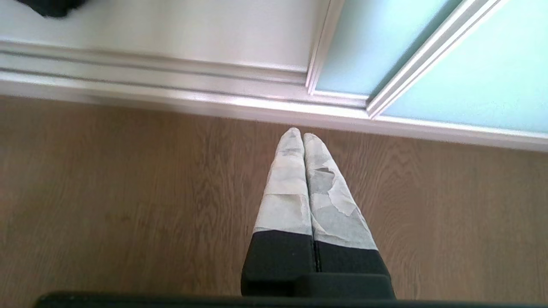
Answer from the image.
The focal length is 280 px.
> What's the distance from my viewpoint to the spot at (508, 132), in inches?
I'd estimate 24.8 in.
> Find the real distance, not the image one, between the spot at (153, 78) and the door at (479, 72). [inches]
Roughly 24.2 in in a straight line.
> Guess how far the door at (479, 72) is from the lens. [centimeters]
It's about 39.1 cm away.
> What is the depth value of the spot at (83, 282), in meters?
Around 0.602 m.
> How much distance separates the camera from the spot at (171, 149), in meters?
0.663 m, roughly.
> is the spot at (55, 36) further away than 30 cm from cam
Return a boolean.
true
